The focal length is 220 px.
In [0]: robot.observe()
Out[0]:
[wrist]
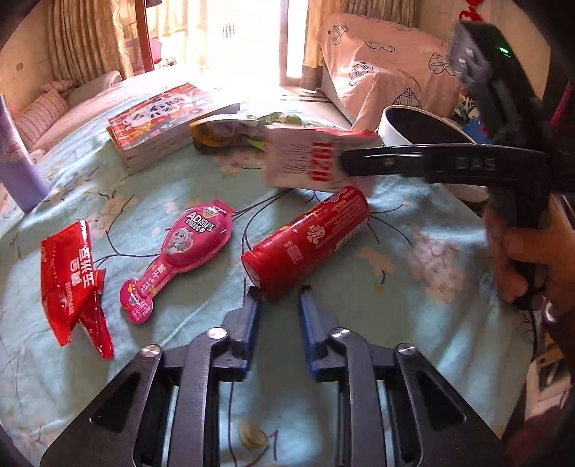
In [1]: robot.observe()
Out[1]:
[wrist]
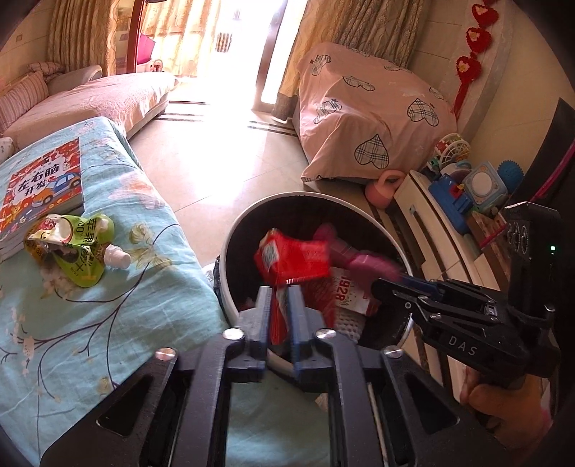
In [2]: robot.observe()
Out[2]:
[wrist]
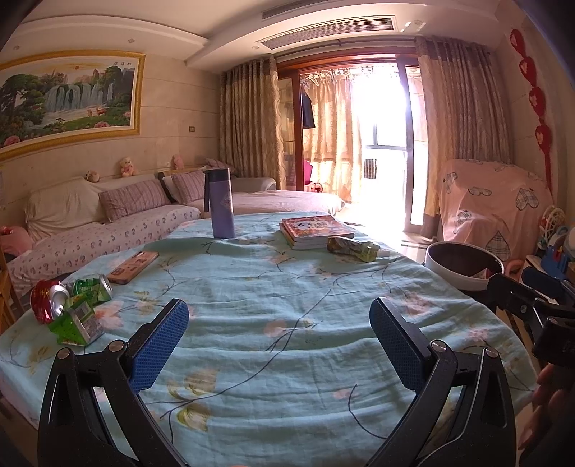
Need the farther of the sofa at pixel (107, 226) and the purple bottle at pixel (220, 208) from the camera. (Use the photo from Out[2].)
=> the sofa
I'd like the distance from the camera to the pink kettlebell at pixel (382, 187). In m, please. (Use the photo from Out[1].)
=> 1.132 m
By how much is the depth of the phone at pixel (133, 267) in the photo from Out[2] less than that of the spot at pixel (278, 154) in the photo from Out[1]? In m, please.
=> 0.962 m
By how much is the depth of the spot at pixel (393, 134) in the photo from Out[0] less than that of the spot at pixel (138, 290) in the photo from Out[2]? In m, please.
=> 0.130 m
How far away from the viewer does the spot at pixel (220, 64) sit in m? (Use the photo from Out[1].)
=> 2.363 m
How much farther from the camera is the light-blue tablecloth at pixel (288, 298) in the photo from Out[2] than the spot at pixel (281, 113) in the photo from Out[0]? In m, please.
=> 0.099 m
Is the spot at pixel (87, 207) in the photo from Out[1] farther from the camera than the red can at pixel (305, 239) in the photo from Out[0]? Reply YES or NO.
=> YES
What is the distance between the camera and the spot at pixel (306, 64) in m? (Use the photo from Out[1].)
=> 1.300 m
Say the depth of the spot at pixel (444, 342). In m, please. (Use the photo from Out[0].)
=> 0.103 m
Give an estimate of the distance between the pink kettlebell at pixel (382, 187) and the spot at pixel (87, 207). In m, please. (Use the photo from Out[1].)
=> 1.274 m
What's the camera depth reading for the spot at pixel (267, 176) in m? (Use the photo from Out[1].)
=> 1.188 m
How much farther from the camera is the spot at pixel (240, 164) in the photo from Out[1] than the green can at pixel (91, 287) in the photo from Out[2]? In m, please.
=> 0.926 m
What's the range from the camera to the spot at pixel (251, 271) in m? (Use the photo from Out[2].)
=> 0.422 m
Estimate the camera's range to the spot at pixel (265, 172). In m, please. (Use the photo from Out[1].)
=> 1.213 m
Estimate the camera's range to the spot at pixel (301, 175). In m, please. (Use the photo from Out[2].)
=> 2.691 m
